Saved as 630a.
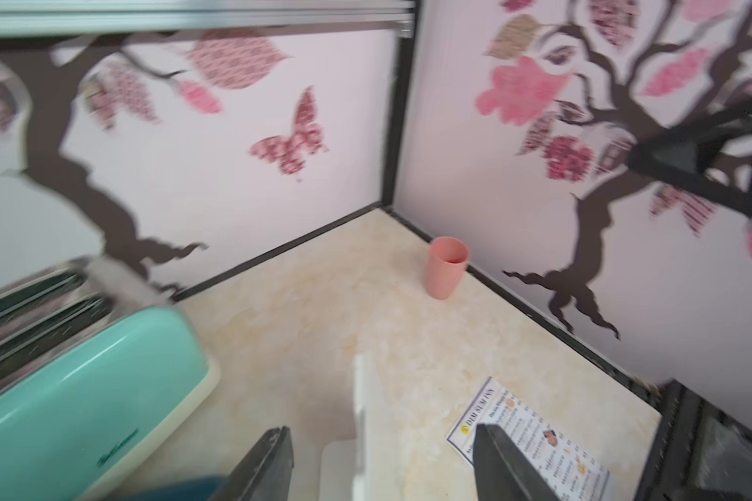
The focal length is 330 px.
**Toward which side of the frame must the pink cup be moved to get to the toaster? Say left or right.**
left

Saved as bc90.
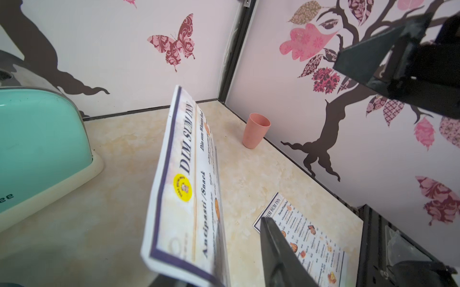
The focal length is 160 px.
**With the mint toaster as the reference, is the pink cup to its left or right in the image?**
right

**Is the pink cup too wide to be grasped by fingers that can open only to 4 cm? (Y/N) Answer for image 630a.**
Y

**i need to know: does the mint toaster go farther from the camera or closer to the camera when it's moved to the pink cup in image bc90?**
farther

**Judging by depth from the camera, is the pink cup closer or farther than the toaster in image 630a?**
farther

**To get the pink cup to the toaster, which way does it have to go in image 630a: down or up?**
down

